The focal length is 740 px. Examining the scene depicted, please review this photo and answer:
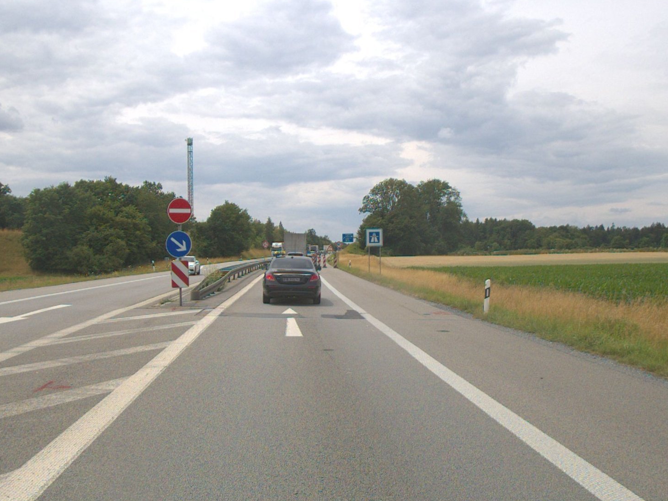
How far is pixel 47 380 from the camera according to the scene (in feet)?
28.4

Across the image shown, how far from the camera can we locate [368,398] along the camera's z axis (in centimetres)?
812

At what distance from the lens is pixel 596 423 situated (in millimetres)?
7197

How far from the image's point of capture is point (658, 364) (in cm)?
1063

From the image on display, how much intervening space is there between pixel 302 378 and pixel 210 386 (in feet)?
4.15

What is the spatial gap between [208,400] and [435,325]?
10195 millimetres

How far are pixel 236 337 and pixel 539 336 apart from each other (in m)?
6.21

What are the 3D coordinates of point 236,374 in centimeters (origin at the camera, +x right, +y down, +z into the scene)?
(-126, 152, 951)

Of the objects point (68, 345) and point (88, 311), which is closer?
point (68, 345)

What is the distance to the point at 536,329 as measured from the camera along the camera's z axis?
1609 cm

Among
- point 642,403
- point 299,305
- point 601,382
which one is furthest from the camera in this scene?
point 299,305

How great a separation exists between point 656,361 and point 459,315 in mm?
10114

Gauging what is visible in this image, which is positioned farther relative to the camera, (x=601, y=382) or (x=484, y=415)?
(x=601, y=382)

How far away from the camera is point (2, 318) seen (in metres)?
16.6

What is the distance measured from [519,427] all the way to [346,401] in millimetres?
1847

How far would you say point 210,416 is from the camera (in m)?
7.00

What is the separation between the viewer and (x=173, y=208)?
22543 mm

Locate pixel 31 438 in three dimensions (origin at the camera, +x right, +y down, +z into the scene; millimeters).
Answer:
(-2470, 1467, 5955)

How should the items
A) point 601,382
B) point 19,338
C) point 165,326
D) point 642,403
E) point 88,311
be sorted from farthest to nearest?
point 88,311 → point 165,326 → point 19,338 → point 601,382 → point 642,403

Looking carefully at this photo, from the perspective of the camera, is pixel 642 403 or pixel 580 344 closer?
pixel 642 403

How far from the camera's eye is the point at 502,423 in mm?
7032

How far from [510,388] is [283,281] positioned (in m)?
13.3

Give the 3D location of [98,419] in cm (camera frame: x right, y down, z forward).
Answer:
(-215, 147, 669)
